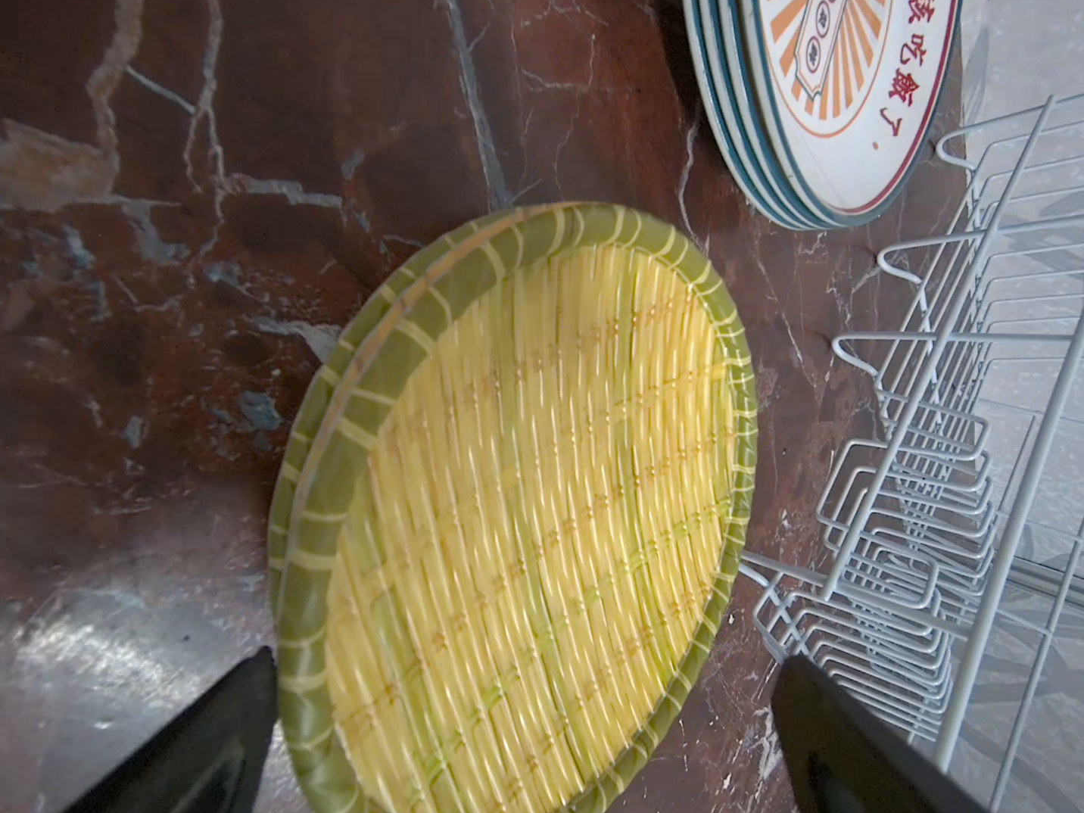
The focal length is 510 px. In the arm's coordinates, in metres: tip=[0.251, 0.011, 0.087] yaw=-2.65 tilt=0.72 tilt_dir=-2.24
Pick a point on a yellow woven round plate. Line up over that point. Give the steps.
Yellow woven round plate: at (509, 515)
Where the gripper would land: (411, 575)
Offset right in the picture: about 0.032 m
Offset up in the picture: about 0.005 m
Picture right, in the arm's axes = (cos(yaw), sin(yaw)) = (cos(-2.65), sin(-2.65)) = (-0.882, -0.472)
Picture up, in the arm's axes = (-sin(yaw), cos(yaw)) = (0.472, -0.882)
Move = offset right * picture right + offset up * picture up = 0.032 * (-0.882, -0.472) + 0.005 * (0.472, -0.882) = (-0.026, -0.020) m
Goal = tip + move = (0.251, 0.011) + (-0.026, -0.020) = (0.225, -0.009) m
Length of the move = sqrt((-0.026)^2 + (-0.020)^2) = 0.033 m
Lined up before the move (within 0.02 m)? 0.033 >= 0.02, so no
